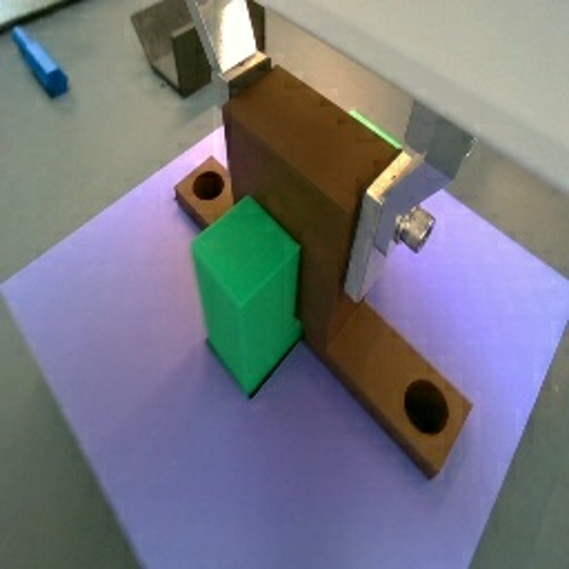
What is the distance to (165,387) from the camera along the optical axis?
6.43 inches

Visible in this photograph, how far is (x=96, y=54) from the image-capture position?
15.77 inches

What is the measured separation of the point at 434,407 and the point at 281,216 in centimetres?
10.4

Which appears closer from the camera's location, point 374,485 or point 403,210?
point 403,210

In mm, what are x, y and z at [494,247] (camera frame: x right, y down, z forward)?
(132, -18, 210)

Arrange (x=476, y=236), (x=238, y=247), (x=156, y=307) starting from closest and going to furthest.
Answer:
(x=238, y=247), (x=156, y=307), (x=476, y=236)

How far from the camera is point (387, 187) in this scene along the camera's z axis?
4.29 inches

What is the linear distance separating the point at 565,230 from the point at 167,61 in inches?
16.07

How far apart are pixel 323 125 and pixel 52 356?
15.0 centimetres

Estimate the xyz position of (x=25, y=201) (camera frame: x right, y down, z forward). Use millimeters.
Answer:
(-214, -55, 292)

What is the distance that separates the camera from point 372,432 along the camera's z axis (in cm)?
15.8

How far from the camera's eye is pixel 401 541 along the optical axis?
5.40 inches

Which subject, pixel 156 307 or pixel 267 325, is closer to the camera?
pixel 267 325

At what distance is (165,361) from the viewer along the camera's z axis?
0.169m

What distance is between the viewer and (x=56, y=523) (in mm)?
184

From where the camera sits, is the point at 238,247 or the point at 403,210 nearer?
the point at 403,210

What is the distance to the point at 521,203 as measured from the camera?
305 millimetres

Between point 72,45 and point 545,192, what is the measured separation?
0.519 metres

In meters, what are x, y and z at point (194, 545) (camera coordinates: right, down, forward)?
(-0.032, 0.075, 0.134)

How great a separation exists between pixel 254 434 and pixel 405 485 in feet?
0.219

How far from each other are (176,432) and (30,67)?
400mm

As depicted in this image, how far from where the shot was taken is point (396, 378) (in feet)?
0.544

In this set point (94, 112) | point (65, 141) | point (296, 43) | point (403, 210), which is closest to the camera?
point (403, 210)
